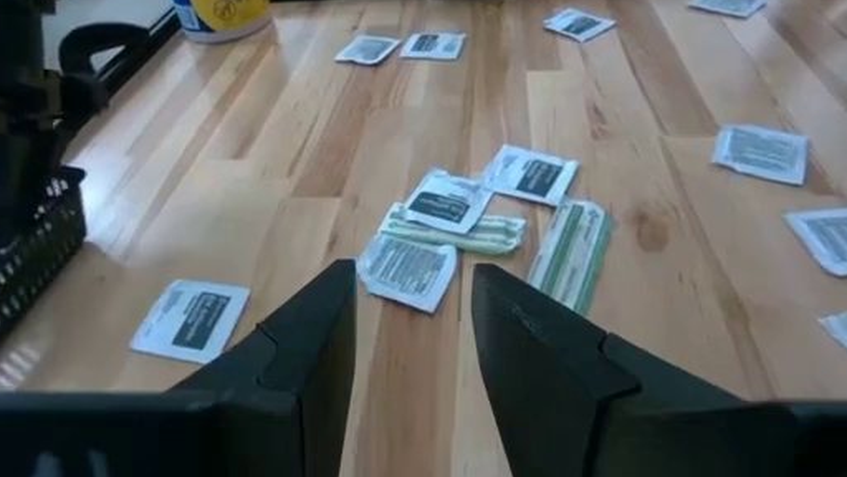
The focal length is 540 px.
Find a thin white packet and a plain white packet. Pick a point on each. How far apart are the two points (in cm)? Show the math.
Thin white packet: pixel (758, 151), depth ≈ 36.8 cm
Plain white packet: pixel (449, 197), depth ≈ 37.2 cm
Gap in the image plane ≈ 21.6 cm
Depth gap = 37.2 − 36.8 = 0.4 cm
Total distance = √(gap in the image plane² + depth gap²) = √(21.6² + 0.4²) = 21.6 cm
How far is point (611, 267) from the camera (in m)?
0.312
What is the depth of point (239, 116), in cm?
49.5
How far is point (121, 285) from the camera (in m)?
0.350
